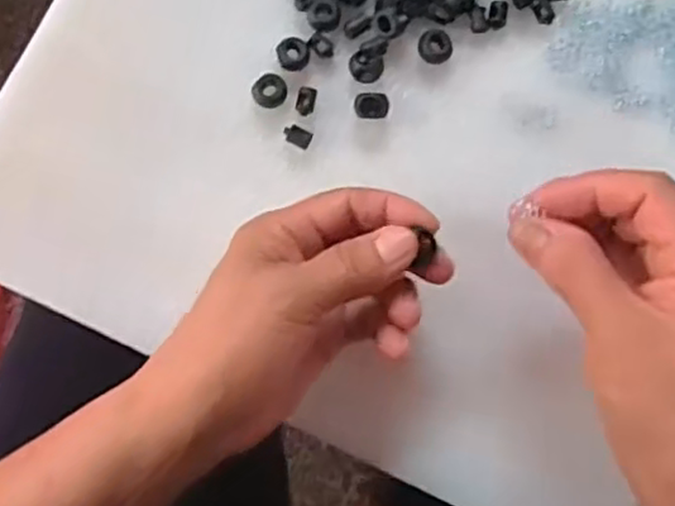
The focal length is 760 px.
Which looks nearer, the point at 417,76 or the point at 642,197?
the point at 642,197

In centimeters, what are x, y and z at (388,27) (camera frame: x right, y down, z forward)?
(2.6, -11.7, 38.2)

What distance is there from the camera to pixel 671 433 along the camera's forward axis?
28.7cm

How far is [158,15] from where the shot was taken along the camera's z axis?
0.38 metres

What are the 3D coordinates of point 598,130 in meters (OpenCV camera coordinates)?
(0.132, -0.064, 0.393)

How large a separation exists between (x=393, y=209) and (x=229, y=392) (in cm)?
10.1

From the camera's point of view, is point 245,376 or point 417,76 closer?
point 245,376

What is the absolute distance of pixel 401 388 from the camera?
0.39 meters

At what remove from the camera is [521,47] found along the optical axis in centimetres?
39.6

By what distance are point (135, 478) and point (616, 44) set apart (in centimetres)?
31.1

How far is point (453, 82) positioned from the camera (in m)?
0.39

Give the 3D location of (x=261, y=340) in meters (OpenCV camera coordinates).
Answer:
(-0.030, 0.032, 0.296)

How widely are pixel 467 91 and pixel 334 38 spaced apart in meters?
0.07

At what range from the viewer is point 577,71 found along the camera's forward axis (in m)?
0.40

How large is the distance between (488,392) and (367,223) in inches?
4.40

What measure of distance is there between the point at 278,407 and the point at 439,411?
0.305ft

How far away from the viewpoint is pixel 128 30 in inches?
14.63

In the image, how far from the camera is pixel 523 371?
0.38 meters

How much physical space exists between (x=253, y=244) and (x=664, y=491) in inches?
6.79

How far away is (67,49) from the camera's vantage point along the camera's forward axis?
0.36 meters
